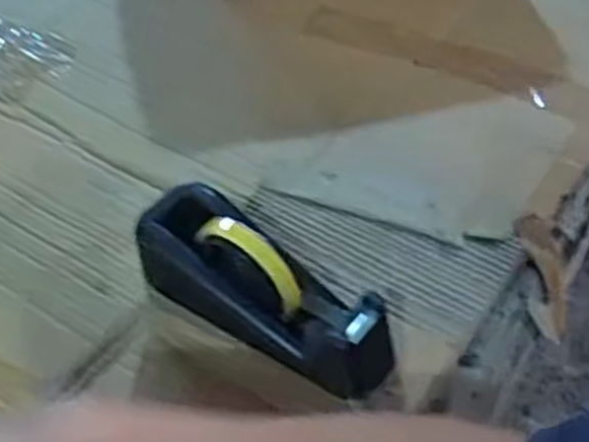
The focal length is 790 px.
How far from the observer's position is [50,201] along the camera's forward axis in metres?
0.714

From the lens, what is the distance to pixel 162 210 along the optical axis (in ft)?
1.797

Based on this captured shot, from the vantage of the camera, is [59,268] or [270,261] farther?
[59,268]

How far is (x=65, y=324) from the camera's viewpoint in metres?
0.624

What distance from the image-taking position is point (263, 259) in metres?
0.517

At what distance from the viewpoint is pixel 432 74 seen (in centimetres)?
80.1

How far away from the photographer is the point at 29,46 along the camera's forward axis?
0.855 metres

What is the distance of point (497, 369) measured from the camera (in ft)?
1.964

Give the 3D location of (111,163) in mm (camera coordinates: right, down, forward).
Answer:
(-170, -53, 737)

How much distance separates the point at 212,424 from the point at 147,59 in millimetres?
615

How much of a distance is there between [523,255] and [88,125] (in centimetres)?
43.0

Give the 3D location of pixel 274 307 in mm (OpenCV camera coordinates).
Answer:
(-13, 57, 516)

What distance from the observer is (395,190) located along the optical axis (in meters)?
0.677

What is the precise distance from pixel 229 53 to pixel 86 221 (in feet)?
0.827

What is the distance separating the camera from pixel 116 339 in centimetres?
61.0

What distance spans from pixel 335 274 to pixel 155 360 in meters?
0.156

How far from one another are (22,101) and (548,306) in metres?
0.541

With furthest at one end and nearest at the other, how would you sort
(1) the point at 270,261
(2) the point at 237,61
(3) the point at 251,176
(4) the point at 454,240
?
(2) the point at 237,61, (3) the point at 251,176, (4) the point at 454,240, (1) the point at 270,261

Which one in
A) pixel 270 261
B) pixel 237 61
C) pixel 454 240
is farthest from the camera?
pixel 237 61

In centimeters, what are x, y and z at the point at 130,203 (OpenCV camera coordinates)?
(-14.4, -1.6, 70.0)

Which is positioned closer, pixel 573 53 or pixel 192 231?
pixel 192 231

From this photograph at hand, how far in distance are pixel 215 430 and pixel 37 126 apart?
1.827 feet

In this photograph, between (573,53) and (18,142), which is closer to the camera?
(18,142)
